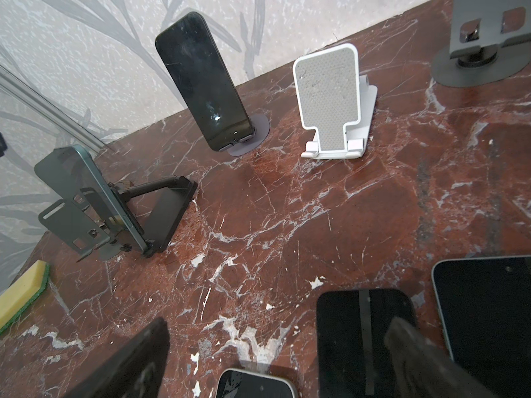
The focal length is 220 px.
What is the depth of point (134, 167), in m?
0.52
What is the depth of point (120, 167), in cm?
55.4
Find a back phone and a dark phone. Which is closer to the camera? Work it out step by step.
Back phone: pixel (242, 383), depth ≈ 18.2 cm
Dark phone: pixel (185, 44), depth ≈ 27.3 cm
Comparison: 18.2 < 27.3
Answer: back phone
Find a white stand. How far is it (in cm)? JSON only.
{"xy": [357, 131], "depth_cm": 25.9}
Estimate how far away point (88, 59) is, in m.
0.53
